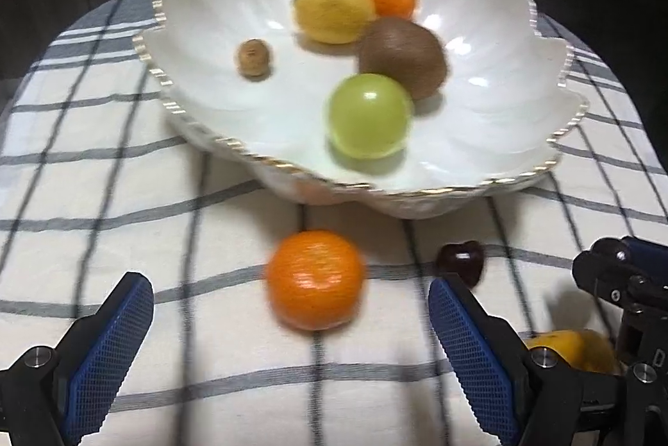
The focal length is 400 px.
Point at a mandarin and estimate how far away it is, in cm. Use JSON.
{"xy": [314, 280], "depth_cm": 16.0}
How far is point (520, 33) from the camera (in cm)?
25.7
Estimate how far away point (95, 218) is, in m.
0.211
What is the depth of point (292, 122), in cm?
25.2
